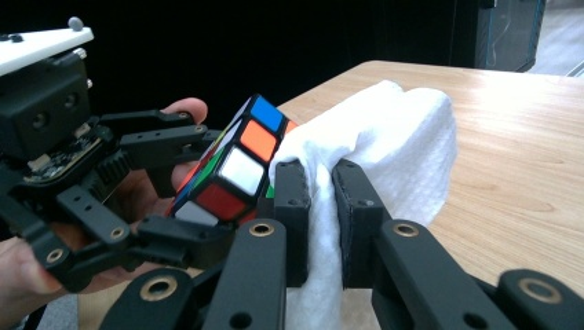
* **farther from camera (the white wipe seen at (x=386, y=138) vs point (x=566, y=36)):** point (x=566, y=36)
* **true distance point (x=555, y=268) to the white wipe seen at (x=386, y=138) (cm):** 18.4
* **point (x=148, y=178) distance from point (x=398, y=178) (cm):** 16.8
* **point (x=566, y=36)–point (x=156, y=234) distance (cm):** 278.0
* **depth reading for point (x=156, y=234) (cm):** 11.9
